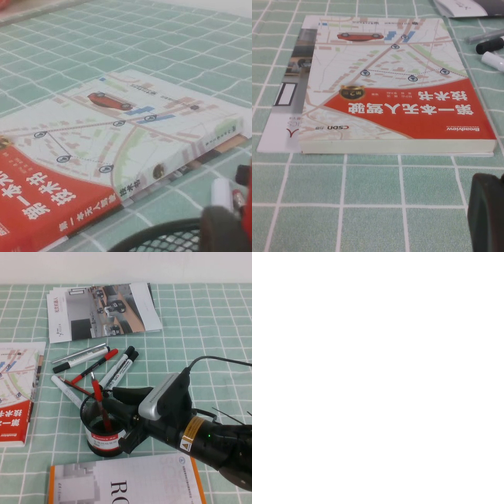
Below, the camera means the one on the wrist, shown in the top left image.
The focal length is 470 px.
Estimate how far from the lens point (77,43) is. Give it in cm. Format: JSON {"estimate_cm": 68}
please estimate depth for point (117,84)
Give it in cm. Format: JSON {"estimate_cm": 50}
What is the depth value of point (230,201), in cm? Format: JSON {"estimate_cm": 34}
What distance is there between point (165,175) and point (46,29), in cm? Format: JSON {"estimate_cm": 47}
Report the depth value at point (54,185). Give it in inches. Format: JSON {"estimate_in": 13}
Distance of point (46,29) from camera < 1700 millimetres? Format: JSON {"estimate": true}
